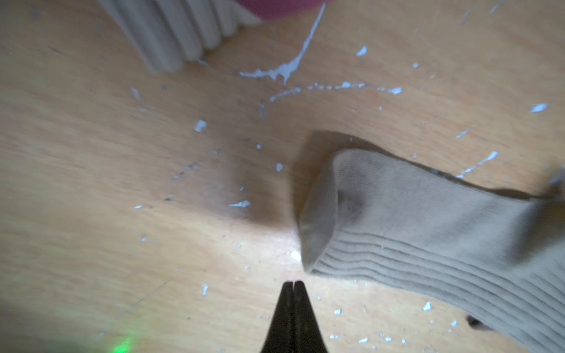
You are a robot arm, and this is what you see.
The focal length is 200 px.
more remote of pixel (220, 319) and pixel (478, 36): pixel (220, 319)
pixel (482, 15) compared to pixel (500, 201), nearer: pixel (482, 15)
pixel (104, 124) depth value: 10.3cm
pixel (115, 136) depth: 10.4cm
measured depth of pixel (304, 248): 11.5cm
